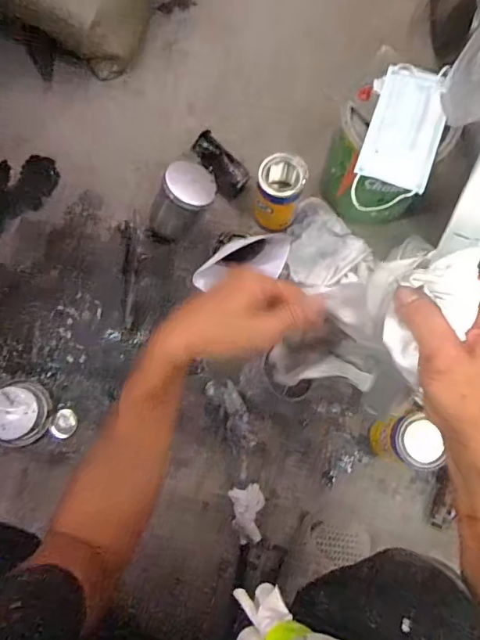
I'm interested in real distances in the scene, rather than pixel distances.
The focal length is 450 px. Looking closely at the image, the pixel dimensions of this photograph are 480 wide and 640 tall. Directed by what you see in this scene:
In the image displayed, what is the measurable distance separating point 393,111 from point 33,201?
0.61 m

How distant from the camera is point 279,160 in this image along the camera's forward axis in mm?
670

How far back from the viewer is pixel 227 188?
2.559 feet

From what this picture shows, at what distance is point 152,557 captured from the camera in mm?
688

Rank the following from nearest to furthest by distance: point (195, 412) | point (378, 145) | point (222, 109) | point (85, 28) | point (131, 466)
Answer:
point (131, 466)
point (378, 145)
point (195, 412)
point (85, 28)
point (222, 109)

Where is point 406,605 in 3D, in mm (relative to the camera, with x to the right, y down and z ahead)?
(128, 221, 349)

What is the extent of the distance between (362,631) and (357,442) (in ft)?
1.23

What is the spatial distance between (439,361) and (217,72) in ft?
2.65

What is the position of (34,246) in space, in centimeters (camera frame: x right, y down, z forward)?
(-36.0, -12.8, 79.3)

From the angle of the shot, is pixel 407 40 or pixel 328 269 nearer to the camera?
pixel 328 269

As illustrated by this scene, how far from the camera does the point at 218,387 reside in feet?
2.28

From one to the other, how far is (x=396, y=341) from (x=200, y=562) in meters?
0.53

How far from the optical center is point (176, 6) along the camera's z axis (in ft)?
2.98

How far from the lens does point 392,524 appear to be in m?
0.70

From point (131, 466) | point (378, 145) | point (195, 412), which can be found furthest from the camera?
point (195, 412)

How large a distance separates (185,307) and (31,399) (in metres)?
0.47

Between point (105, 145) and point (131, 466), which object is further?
point (105, 145)

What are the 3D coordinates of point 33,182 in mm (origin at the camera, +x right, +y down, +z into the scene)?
(-373, -248, 817)

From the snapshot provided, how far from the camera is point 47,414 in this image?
2.349 feet

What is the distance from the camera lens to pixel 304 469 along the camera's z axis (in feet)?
2.32

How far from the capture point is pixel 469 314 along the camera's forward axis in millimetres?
317

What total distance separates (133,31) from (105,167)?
0.824 feet

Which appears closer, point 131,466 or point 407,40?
point 131,466
